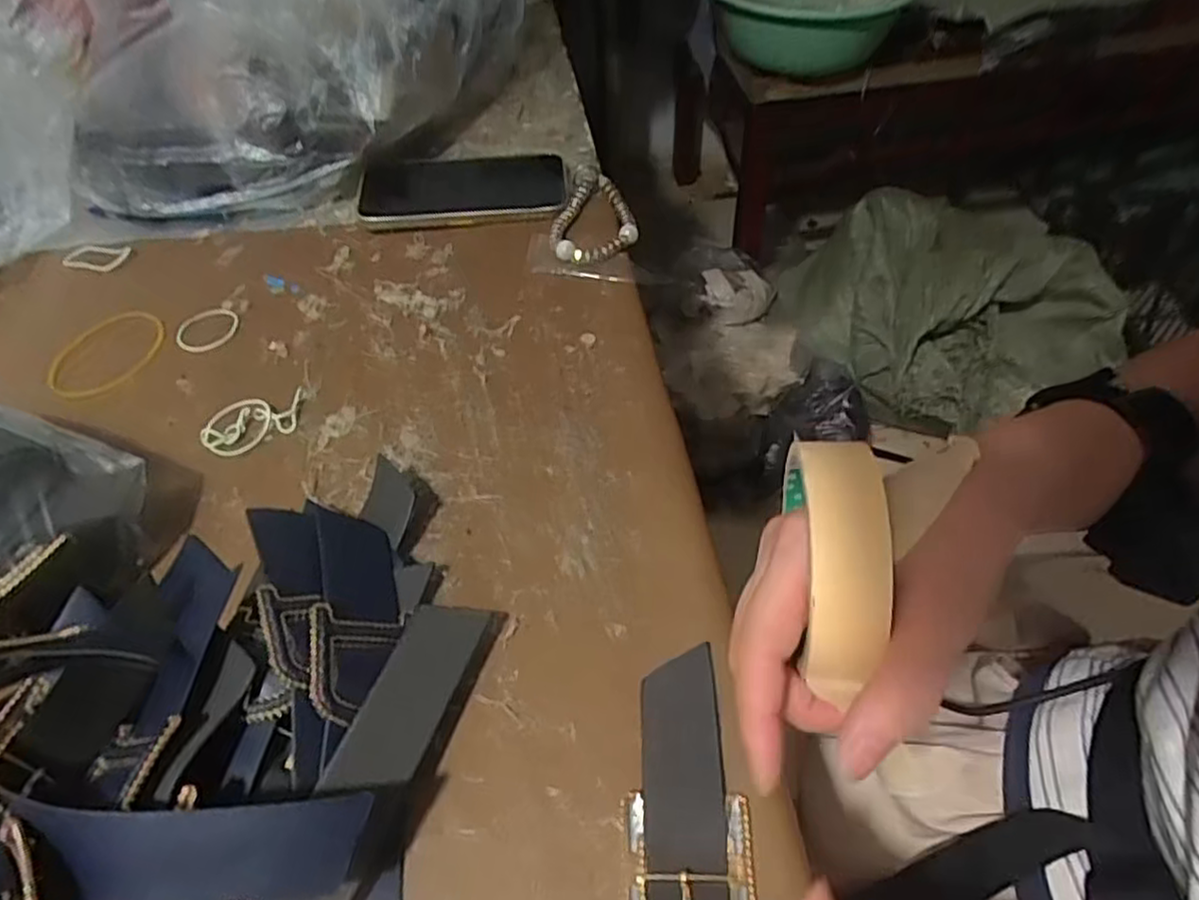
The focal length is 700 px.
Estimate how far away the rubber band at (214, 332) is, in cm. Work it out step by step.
Endpoints: (177, 345), (239, 316)
True span ≈ 4.5 cm
Apparent span = √((239 − 177)² + (345 − 316)²) = 68 px
Depth = focal length × true span ÷ apparent span = 700 × 4.5 ÷ 68 = 46.3 cm
